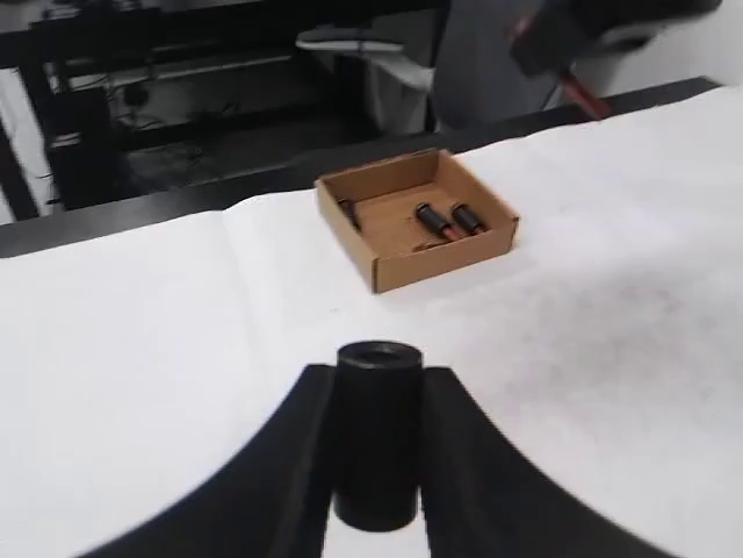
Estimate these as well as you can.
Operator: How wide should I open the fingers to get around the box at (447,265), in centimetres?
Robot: about 16.4 centimetres
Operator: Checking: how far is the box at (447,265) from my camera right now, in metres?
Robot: about 0.538 metres
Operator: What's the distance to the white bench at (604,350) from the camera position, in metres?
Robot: about 0.468 metres
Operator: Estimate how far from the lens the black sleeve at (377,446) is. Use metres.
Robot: about 0.107 metres
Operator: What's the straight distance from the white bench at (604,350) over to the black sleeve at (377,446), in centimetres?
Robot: about 40.9 centimetres
